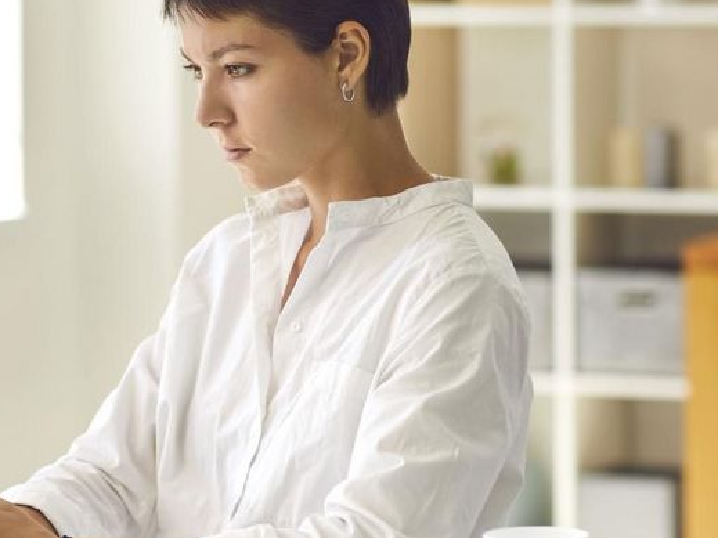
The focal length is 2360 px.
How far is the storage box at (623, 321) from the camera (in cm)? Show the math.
Edges: (628, 270), (628, 373)
True size ≈ 22.3 cm
Size in the image = 373 − 270 = 103 px
Depth = focal length × true size / size in the image = 2360 × 22.3 / 103 = 511.0 cm
